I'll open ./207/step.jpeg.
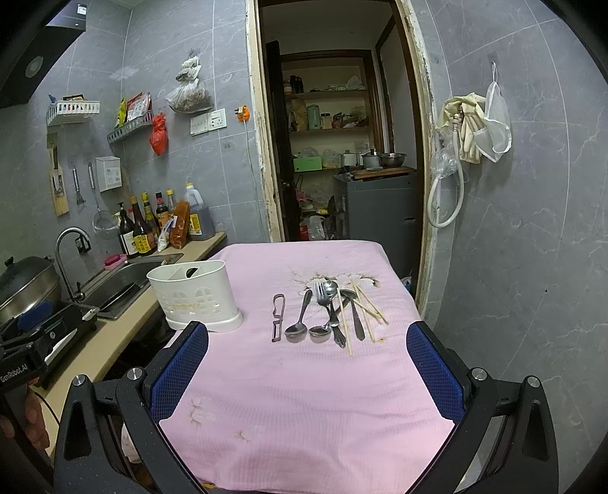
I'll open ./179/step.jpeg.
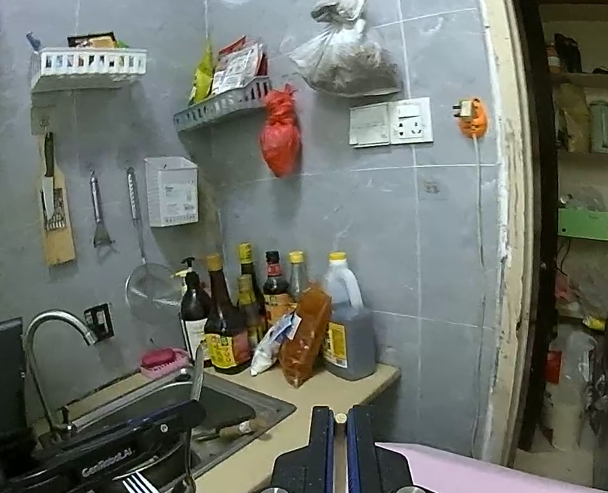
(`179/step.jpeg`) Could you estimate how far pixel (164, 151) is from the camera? Somewhere near 980 mm.
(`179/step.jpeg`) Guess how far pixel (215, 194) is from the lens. Around 1102 mm.
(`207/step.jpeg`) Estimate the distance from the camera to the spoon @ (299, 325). Somewhere near 417 mm.
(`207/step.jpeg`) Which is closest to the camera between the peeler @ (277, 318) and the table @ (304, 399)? The table is nearer the lens.
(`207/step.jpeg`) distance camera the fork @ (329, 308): Approximately 457 mm.
